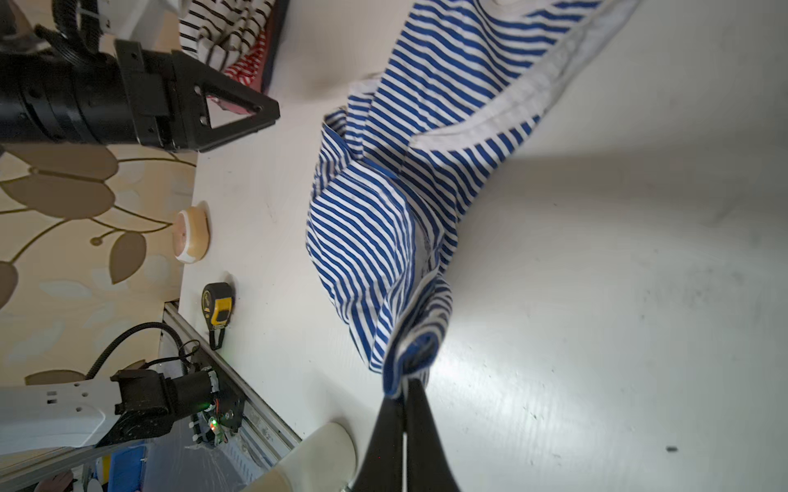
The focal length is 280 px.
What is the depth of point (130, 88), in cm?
22.0
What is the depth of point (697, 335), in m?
0.168
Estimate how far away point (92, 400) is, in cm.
37.9
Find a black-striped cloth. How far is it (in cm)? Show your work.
Location: (223, 26)
Endpoints: (179, 35), (259, 35)
Span in pixels = 259 − 179 = 80 px
Physical span ≈ 12.2 cm
Distance from the camera = focal length × physical span / span in pixels = 280 × 12.2 / 80 = 42.7 cm
